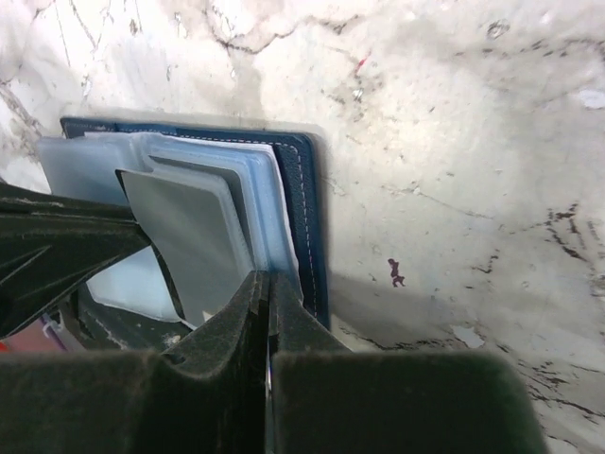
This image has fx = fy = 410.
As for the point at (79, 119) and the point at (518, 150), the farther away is the point at (79, 119).
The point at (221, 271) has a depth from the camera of 16.1 centimeters.
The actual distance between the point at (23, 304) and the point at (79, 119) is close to 9.9 centimeters.
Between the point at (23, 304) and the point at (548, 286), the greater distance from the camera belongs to the point at (23, 304).
